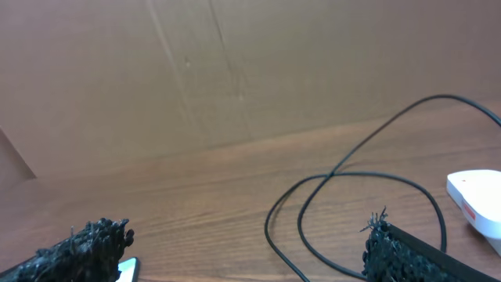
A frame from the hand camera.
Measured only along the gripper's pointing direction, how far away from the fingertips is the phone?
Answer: roughly 19.0 cm
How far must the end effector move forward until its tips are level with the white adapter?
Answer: roughly 18.0 cm
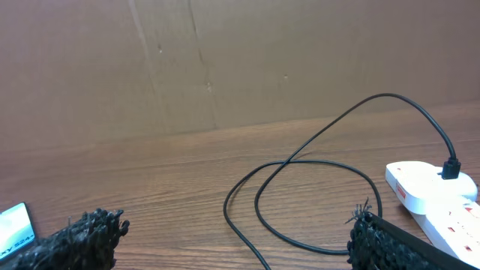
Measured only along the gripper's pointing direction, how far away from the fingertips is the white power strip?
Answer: roughly 13.6 cm
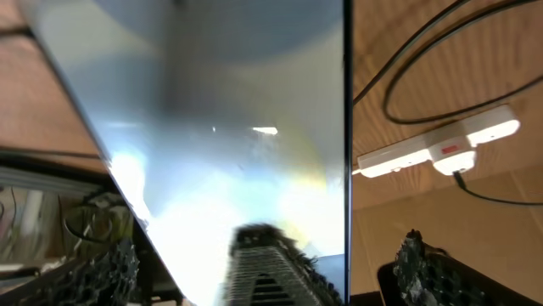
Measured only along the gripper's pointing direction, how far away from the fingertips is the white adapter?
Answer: roughly 25.7 cm
